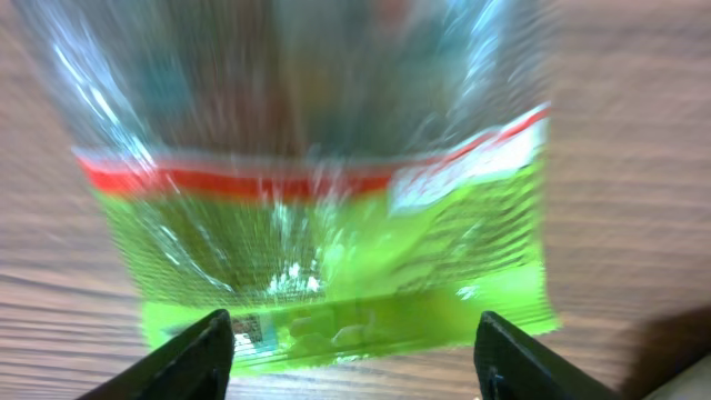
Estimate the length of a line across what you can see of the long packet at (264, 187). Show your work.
True span ~ 15.1 cm
Opposite edges: (93, 187), (539, 187)
Span in the image = 539 - 93 = 446 px
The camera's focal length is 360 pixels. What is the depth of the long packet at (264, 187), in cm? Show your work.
Depth = focal length * true span / span in the image = 360 * 15.1 / 446 = 12.2 cm
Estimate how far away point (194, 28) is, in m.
0.101
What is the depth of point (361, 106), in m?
0.111
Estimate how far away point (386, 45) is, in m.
0.106
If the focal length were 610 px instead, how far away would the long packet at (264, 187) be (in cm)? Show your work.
Depth = focal length * true span / span in the image = 610 * 15.1 / 446 = 20.7 cm
